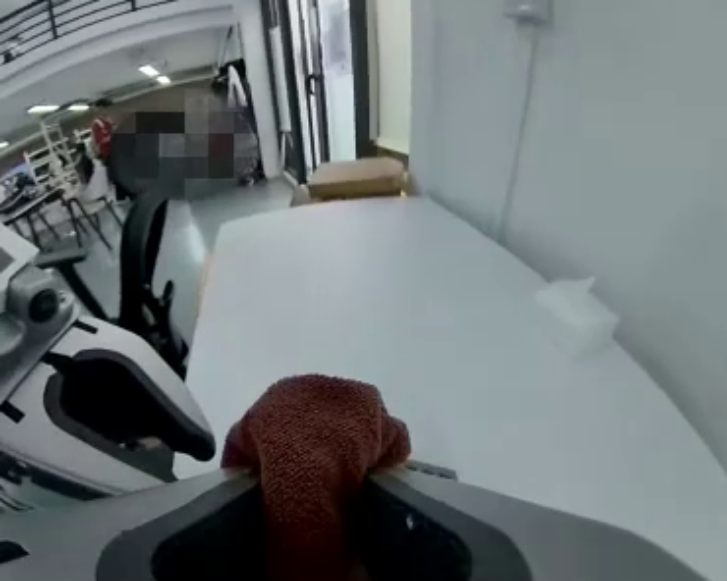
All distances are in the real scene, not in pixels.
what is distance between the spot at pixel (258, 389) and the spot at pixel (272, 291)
0.198m
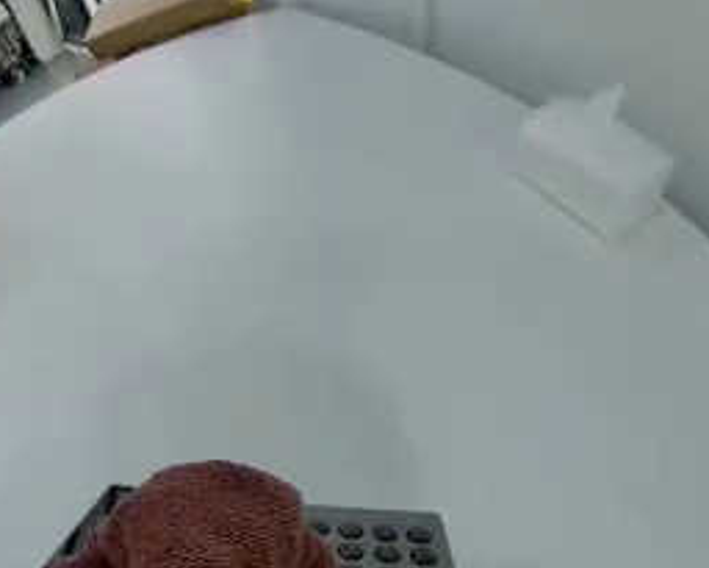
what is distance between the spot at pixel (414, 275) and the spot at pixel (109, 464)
0.221m
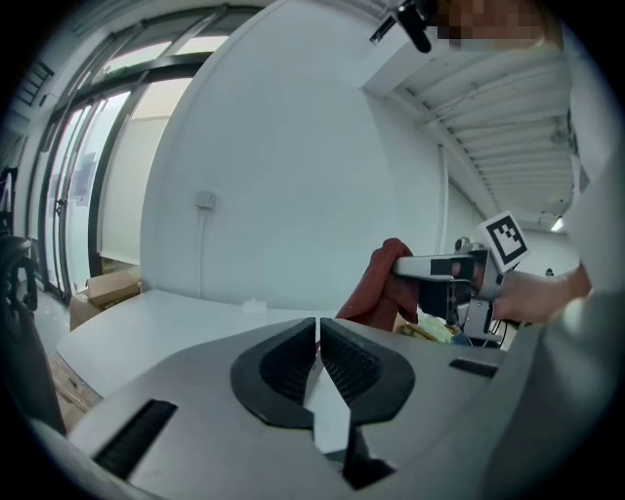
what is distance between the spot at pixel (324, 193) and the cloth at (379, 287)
0.710m
